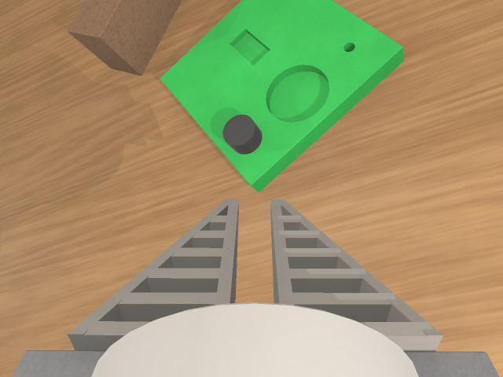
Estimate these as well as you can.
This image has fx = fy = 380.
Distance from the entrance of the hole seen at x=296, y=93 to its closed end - 0.008 m
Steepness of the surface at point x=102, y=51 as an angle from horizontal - 90°
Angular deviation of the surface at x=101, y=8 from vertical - 90°
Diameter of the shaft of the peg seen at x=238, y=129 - 0.024 m
